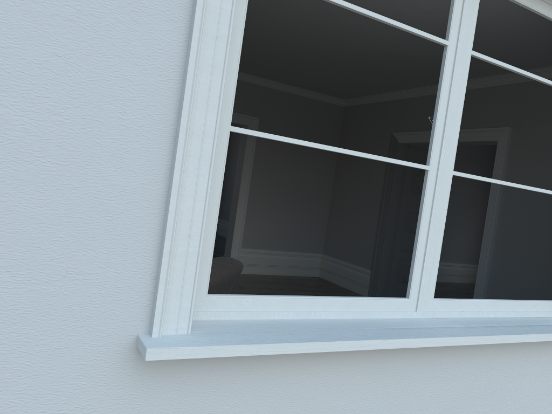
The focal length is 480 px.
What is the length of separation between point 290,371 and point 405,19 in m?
3.08

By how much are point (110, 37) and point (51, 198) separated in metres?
0.48

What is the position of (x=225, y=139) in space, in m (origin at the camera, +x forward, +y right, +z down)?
(1.67, -0.18, -0.22)

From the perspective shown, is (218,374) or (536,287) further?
(536,287)

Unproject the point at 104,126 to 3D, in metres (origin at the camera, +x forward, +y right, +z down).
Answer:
(1.35, -0.48, -0.22)

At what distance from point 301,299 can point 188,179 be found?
719mm

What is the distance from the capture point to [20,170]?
1262mm

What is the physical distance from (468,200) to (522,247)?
4476 mm

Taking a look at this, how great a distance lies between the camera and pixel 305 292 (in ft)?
20.1

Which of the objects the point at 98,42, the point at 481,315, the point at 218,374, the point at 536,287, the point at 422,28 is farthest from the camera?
the point at 536,287

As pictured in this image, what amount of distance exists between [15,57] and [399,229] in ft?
18.4

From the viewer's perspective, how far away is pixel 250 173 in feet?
21.9

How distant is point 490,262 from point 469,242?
14.4ft

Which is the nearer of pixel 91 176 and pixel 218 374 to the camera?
pixel 91 176

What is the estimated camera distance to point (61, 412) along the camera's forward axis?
4.49ft

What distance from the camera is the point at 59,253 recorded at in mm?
1326

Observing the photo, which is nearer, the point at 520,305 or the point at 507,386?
the point at 507,386

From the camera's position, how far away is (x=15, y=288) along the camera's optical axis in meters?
1.28

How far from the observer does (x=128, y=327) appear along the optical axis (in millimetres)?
1436

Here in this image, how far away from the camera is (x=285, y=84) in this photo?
6746 millimetres

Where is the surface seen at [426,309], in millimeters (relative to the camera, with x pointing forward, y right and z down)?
(2218, 699, 491)

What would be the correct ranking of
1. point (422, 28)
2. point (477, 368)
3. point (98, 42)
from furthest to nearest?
point (422, 28) → point (477, 368) → point (98, 42)

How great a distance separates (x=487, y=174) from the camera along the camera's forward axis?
902 centimetres
